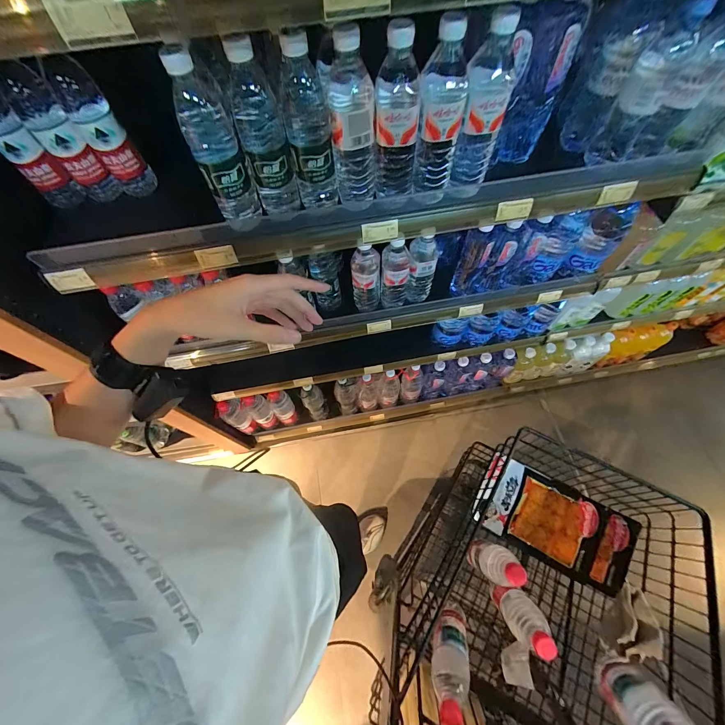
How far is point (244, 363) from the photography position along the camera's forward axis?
3.418ft

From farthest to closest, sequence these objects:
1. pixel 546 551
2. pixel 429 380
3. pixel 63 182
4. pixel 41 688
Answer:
1. pixel 429 380
2. pixel 546 551
3. pixel 63 182
4. pixel 41 688

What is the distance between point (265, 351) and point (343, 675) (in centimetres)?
131.2

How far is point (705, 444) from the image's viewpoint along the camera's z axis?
4.649ft

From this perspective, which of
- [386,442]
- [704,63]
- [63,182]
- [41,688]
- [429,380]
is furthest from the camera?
[386,442]

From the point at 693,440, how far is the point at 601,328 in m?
0.824

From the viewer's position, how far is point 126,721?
148 mm

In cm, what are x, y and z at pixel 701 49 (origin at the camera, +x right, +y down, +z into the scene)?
(48.0, -44.4, 45.2)

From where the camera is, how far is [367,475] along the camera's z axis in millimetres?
1479

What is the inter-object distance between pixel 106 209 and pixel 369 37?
0.563m

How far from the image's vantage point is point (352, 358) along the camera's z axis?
108.3cm

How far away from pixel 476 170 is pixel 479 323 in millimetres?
568

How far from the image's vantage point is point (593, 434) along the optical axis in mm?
1510

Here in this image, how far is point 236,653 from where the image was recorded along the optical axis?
0.222 metres

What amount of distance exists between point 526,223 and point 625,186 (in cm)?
16.6

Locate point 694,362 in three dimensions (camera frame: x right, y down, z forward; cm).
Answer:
(155.1, -0.1, 148.9)

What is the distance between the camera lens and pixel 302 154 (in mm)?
483

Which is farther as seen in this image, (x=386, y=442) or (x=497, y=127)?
(x=386, y=442)

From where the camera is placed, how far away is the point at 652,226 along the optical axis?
2.399 feet

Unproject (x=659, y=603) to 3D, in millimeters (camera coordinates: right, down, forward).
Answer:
(570, 463, 613)

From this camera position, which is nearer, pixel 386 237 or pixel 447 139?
pixel 447 139

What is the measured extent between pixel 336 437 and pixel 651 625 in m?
1.180

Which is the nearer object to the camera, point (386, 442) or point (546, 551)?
point (546, 551)
